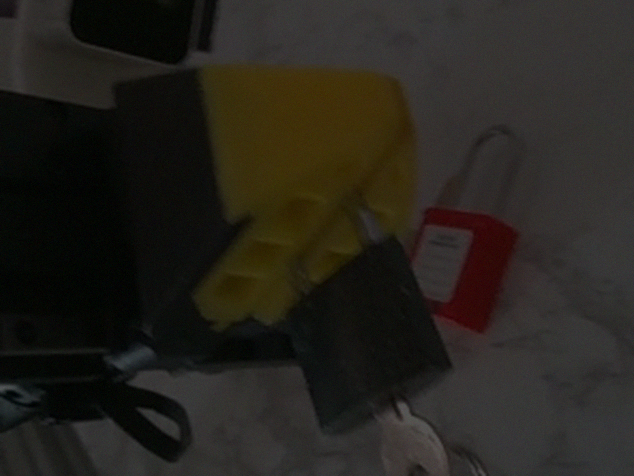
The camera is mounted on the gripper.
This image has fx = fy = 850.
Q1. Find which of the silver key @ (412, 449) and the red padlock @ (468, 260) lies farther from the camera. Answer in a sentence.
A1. As for the silver key @ (412, 449) and the red padlock @ (468, 260), the farther away is the red padlock.

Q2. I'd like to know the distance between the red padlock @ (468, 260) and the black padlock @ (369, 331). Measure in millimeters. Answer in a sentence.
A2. The segment joining the red padlock @ (468, 260) and the black padlock @ (369, 331) has a length of 181 mm.

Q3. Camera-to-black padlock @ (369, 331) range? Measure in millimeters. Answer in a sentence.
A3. The picture puts the black padlock @ (369, 331) at a depth of 164 mm.

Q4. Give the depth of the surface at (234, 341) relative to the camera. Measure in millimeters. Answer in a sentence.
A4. The range from the camera to the surface at (234, 341) is 214 mm.

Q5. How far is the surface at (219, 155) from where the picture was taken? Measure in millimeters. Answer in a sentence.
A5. From where the picture was taken, the surface at (219, 155) is about 166 mm away.

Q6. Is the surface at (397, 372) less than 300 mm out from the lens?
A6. Yes

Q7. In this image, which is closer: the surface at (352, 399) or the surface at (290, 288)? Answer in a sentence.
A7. Measured from the camera, the closer of the surface at (352, 399) and the surface at (290, 288) is the surface at (352, 399).

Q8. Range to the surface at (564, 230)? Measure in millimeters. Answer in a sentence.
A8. The camera's distance to the surface at (564, 230) comes out to 331 mm.

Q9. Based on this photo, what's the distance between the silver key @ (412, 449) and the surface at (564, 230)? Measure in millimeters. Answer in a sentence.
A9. A straight line from the silver key @ (412, 449) to the surface at (564, 230) would be 191 mm long.

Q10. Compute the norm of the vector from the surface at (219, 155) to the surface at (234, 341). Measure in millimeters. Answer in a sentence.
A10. A string stretched from the surface at (219, 155) to the surface at (234, 341) would measure 64 mm.

